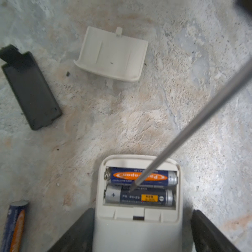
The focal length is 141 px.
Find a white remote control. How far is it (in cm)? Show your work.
Location: (136, 231)
Opposite edges: (95, 203), (182, 203)
Apparent size = 182 - 95 = 87 px
Physical size ≈ 5.5 cm
Depth = focal length · physical size / apparent size = 141 · 5.5 / 87 = 8.9 cm
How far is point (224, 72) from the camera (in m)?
0.112
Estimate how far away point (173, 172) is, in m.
0.093
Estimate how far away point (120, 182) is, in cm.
9.0
